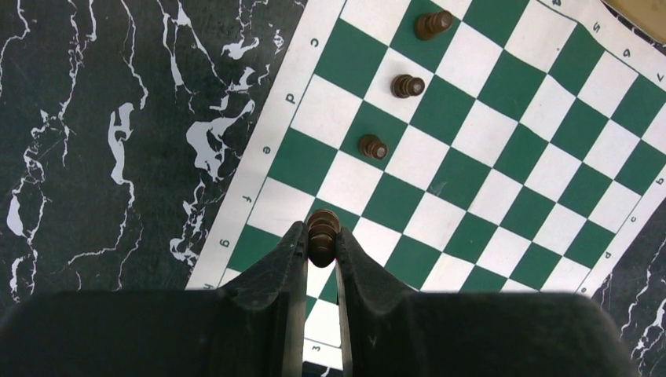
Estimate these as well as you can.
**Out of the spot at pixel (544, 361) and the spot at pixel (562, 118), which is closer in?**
the spot at pixel (544, 361)

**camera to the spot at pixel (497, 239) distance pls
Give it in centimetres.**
27.4 cm

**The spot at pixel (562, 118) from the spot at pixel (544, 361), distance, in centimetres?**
28.2 cm

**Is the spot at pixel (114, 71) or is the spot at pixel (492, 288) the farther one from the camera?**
the spot at pixel (492, 288)

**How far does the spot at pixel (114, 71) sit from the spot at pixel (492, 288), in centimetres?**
32.2 cm

